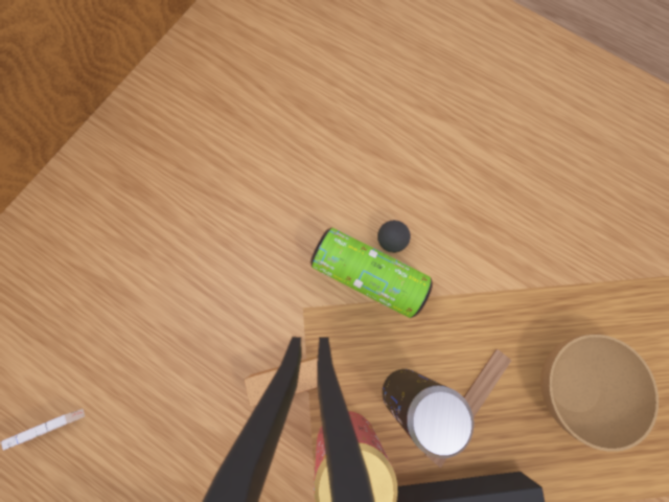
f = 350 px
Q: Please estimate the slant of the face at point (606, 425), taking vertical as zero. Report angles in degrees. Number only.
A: 39
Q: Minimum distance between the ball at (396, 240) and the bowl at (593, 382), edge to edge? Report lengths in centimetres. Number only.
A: 19.3
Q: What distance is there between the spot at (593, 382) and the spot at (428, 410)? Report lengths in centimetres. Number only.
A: 26.3
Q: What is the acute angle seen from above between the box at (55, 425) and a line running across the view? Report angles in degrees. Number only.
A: 23
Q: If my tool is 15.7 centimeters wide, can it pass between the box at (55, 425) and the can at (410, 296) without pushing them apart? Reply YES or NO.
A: YES.
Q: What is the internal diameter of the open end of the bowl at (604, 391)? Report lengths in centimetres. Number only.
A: 10.9
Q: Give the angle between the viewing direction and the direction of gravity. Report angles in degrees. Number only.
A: 12
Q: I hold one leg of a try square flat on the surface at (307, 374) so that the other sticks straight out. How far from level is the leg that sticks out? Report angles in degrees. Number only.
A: 90
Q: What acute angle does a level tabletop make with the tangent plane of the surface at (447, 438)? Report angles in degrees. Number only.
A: 0
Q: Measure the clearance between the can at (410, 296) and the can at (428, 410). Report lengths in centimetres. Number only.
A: 5.6
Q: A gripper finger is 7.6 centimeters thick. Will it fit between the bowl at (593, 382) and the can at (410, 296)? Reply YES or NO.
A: YES.
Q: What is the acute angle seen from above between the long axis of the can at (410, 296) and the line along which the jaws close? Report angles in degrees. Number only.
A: 27
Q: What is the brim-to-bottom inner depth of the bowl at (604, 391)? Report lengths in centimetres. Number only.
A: 4.3
